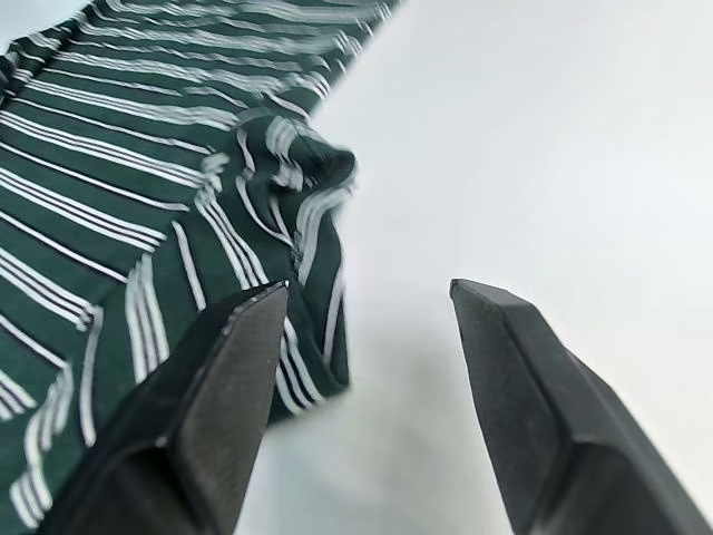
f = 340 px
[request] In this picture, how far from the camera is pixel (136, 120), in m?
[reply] Pixel (136, 120) sits about 0.226 metres away.
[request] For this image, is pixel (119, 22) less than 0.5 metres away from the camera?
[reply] Yes.
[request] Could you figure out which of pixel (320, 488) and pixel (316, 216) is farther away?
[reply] Farther: pixel (316, 216)
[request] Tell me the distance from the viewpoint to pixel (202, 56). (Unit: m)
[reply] It's roughly 0.250 metres from the lens.
